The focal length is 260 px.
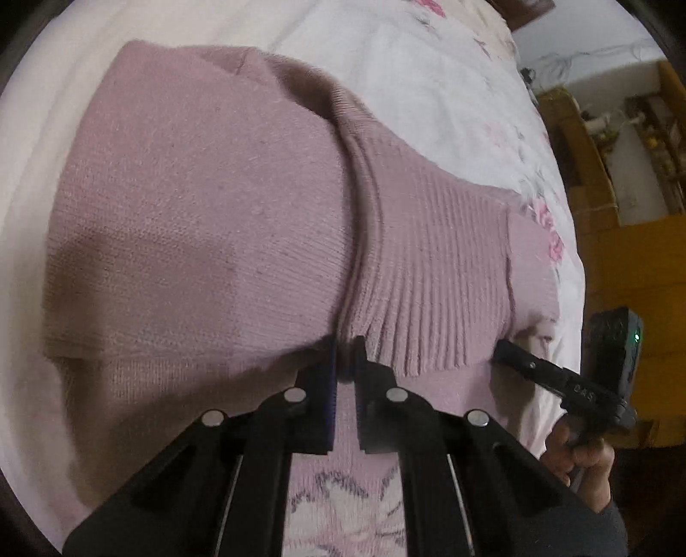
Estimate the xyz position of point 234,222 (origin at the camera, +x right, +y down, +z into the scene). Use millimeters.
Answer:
(-45, -25, 99)

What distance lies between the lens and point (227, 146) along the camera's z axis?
9.8 cm

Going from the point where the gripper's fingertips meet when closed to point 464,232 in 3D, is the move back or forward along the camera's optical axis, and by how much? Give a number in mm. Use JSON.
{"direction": "forward", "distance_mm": 44}

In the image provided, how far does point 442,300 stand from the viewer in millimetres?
155

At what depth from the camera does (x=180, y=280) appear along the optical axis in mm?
83

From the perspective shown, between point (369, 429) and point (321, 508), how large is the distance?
0.270 feet

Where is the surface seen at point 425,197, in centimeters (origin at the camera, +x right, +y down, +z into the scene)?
(5.2, -5.5, 15.8)

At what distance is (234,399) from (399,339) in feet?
0.284

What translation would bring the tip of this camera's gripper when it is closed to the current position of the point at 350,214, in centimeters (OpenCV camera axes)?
(0.4, -7.0, 0.2)

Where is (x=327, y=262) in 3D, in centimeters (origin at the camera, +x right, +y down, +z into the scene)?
(-0.8, -1.0, 12.3)

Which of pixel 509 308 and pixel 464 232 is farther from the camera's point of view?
pixel 509 308

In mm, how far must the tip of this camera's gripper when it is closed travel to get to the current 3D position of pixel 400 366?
33

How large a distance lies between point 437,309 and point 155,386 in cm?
14.9

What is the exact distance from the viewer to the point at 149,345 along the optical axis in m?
0.072

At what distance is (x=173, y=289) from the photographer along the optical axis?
81mm

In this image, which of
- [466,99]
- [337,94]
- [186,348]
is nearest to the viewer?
[186,348]

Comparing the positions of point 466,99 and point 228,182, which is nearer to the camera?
point 228,182

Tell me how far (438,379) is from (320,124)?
0.565 feet

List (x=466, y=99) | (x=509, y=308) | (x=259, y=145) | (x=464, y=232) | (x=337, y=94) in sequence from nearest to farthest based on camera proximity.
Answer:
(x=259, y=145), (x=337, y=94), (x=464, y=232), (x=509, y=308), (x=466, y=99)

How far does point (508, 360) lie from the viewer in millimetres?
191

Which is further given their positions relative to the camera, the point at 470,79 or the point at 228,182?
the point at 470,79

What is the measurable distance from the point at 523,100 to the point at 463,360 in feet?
2.511

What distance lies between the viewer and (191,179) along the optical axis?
8.9 centimetres

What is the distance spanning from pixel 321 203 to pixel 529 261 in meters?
0.241

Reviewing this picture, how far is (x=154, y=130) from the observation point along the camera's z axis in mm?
78

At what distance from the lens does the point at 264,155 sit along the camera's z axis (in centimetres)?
10.9

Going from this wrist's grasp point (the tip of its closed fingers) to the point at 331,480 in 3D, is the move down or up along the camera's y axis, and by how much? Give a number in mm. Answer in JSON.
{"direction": "down", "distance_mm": 67}
